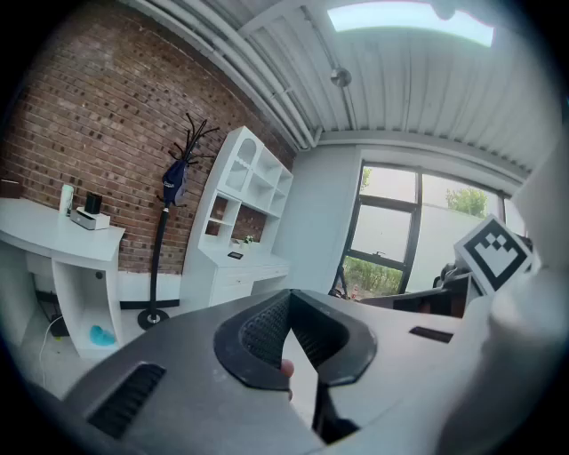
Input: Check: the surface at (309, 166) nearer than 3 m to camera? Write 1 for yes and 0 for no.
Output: 1
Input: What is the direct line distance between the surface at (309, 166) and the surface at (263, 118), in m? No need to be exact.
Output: 1.0 m.
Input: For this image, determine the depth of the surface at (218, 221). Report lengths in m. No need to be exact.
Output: 1.1 m.
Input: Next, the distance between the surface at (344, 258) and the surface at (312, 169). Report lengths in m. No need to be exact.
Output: 1.5 m.
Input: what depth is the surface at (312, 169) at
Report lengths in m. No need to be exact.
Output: 2.0 m.
